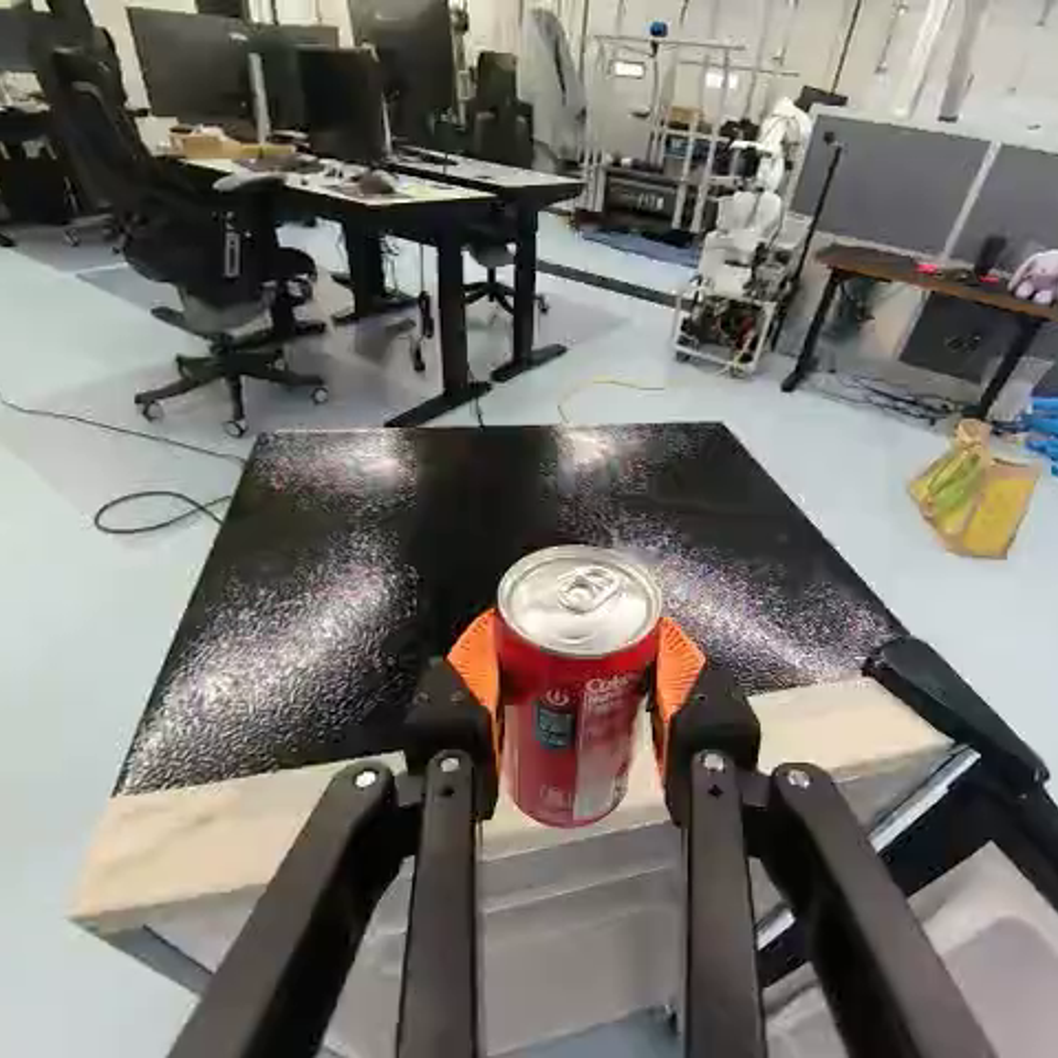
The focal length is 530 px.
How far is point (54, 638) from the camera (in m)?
1.16
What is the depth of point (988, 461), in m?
1.78
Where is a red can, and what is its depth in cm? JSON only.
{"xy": [580, 607], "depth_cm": 13.2}
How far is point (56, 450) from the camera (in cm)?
168.6
